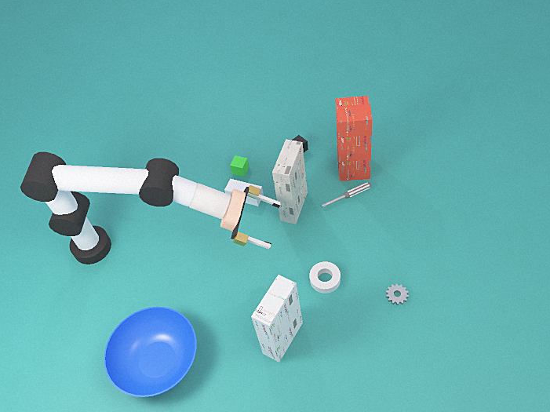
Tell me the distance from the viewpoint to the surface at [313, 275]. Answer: 1.25 meters.
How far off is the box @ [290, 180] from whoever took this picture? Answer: 1.23 meters.
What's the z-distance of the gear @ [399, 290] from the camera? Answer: 1.23 meters.
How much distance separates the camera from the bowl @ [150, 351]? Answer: 1.21 meters.
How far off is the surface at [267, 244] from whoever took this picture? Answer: 1.20 meters.
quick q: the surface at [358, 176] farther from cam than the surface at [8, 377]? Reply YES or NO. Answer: YES.
